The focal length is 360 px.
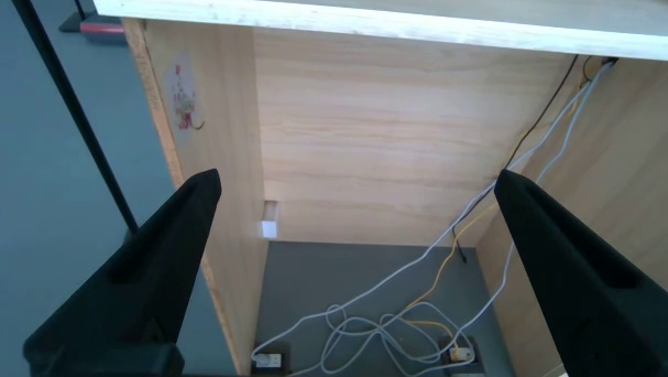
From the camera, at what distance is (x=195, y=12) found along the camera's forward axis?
257 millimetres

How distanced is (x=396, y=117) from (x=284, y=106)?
266 mm

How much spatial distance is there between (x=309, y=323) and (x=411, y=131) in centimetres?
59.4

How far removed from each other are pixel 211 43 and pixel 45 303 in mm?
1066

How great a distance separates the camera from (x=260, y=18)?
10.22 inches

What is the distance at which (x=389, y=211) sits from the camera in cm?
113.8

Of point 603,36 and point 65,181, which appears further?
point 65,181

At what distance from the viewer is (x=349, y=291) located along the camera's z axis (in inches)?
44.43

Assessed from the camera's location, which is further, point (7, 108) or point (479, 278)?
point (7, 108)

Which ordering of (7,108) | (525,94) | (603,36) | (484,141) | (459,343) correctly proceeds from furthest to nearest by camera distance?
(7,108) → (459,343) → (484,141) → (525,94) → (603,36)

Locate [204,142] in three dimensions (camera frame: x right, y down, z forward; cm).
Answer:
(-15.9, -5.5, 46.0)

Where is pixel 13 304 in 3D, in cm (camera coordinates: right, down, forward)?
(-92.6, 33.5, 108.8)

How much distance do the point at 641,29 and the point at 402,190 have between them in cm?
80.7

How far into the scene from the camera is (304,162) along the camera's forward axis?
0.99 meters

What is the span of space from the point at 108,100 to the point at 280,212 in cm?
107.8

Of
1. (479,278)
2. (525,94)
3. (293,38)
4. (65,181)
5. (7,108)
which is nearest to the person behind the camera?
(293,38)

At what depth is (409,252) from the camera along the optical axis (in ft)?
4.04

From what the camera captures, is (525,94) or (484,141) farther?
(484,141)

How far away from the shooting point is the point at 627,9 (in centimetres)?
31.1

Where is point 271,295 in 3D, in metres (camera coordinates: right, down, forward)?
(-0.183, 0.316, 1.091)

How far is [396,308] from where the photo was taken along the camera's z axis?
1106 millimetres

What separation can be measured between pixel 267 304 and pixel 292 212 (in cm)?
27.5

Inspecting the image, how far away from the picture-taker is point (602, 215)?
2.529ft
